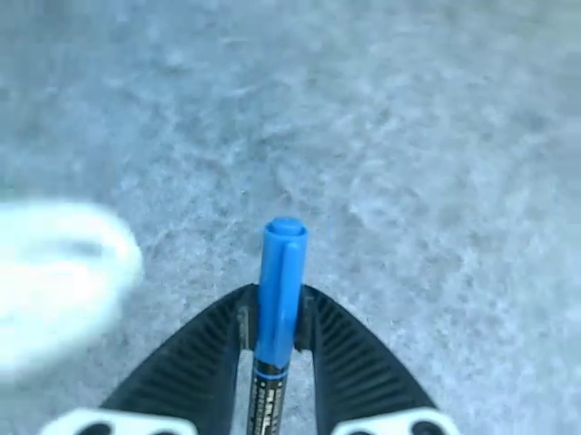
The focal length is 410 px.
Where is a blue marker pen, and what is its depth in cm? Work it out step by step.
Pixel: (285, 233)
Endpoints: (257, 325), (294, 329)
Size in the image = sqrt((294 - 257)**2 + (329 - 325)**2) = 37 px
True size ~ 1.1 cm
Depth = focal length * true size / size in the image = 410 * 1.1 / 37 = 12.2 cm
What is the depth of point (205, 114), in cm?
15.7
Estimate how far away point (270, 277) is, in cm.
11.5
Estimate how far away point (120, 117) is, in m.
0.16
